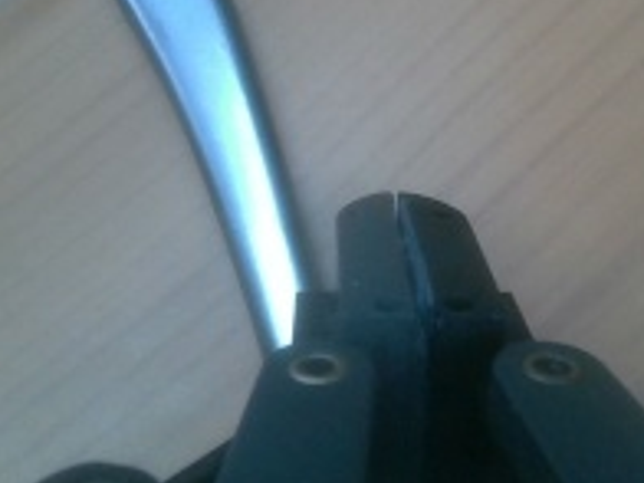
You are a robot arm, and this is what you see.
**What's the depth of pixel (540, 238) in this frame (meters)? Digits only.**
0.117

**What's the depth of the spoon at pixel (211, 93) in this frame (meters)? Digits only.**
0.119

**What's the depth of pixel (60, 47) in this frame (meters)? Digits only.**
0.125

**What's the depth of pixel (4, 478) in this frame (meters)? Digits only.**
0.109

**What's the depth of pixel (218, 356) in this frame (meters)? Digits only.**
0.113

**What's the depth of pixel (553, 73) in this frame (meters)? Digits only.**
0.123

